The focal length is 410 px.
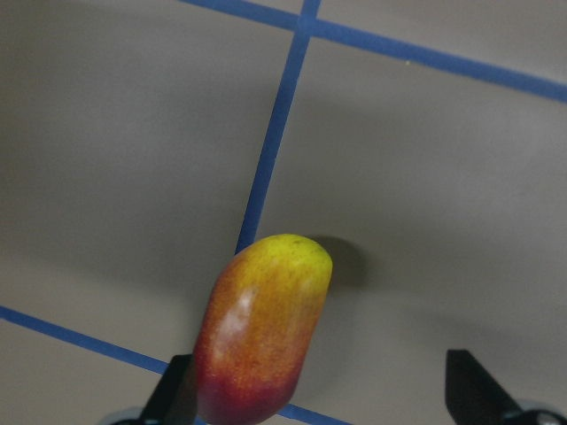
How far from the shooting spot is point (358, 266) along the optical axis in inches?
9.83

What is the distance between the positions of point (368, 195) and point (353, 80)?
6.7 cm

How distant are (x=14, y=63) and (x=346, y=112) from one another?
216 mm

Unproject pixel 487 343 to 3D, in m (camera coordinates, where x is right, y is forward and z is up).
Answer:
(0.120, 0.245, -0.077)

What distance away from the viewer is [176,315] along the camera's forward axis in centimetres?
26.9

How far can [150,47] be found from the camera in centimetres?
25.1

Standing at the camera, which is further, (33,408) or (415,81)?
(33,408)

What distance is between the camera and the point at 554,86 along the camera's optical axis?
0.731ft

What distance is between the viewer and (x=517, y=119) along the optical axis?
0.745 ft

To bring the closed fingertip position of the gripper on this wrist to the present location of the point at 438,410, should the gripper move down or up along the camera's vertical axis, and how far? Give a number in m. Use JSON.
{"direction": "down", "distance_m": 0.064}

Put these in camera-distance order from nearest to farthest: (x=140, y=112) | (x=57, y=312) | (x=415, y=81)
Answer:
1. (x=415, y=81)
2. (x=140, y=112)
3. (x=57, y=312)

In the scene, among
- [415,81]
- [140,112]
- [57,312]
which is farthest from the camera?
[57,312]

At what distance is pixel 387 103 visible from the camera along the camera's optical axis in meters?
0.236

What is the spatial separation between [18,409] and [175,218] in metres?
0.186

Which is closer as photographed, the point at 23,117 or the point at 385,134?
the point at 385,134

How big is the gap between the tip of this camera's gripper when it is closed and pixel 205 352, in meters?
0.077

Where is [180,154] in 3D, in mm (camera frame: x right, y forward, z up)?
(-66, 256, 37)

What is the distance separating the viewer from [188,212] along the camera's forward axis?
26.0 centimetres

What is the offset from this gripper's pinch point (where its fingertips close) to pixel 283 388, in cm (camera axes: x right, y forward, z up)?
(-1.3, 5.4, -3.3)

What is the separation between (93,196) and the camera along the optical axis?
268mm

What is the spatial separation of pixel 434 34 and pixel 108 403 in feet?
1.023

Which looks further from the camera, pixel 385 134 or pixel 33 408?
pixel 33 408

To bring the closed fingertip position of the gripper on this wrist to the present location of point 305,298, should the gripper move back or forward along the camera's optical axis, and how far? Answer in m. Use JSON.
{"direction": "forward", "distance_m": 0.051}

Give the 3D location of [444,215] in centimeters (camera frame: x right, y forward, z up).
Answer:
(9.2, 23.9, -0.1)

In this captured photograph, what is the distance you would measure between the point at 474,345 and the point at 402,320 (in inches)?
1.74

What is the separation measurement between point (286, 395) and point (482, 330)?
12.2 cm

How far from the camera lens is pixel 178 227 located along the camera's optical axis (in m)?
0.262
